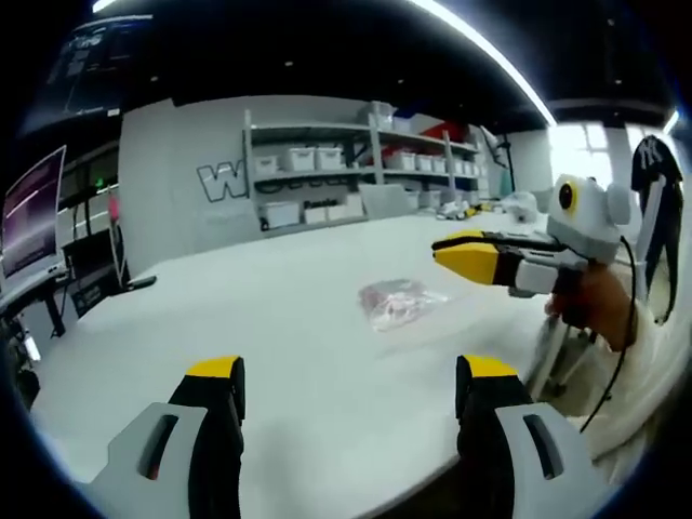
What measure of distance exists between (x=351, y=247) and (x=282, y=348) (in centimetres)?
48.2

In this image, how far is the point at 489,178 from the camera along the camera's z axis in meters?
3.912

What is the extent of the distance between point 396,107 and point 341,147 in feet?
5.075

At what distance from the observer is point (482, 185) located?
3718 mm

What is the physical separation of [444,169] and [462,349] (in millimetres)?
3815

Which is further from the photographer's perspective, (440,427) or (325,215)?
(325,215)

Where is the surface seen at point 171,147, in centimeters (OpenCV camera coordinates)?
(-213.8, -134.7, 187.8)

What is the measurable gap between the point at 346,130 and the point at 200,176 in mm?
1854

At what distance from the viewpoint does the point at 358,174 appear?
3085 mm

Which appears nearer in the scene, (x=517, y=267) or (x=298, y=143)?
(x=517, y=267)

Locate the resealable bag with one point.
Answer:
(395, 303)

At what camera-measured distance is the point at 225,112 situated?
2190 mm

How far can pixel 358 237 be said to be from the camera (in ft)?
2.721

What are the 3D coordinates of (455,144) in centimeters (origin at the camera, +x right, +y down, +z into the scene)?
(186.3, -202.0, 333.9)

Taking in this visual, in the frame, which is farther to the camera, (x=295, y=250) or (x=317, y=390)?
(x=295, y=250)

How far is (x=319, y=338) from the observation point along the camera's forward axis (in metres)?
0.220

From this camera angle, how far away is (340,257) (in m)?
0.550

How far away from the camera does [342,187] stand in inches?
127.16

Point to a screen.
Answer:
(27,211)

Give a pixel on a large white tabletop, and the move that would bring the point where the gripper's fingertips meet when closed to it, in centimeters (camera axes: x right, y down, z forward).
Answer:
(270,324), offset (-9.1, 2.7, 13.1)
